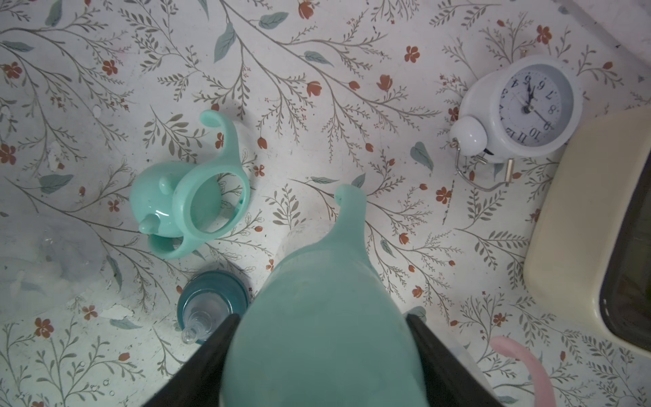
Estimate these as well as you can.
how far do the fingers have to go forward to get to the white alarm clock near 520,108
~0.157 meters
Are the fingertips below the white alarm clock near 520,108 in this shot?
yes
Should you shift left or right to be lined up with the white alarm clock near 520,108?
right
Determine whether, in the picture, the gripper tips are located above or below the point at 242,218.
below
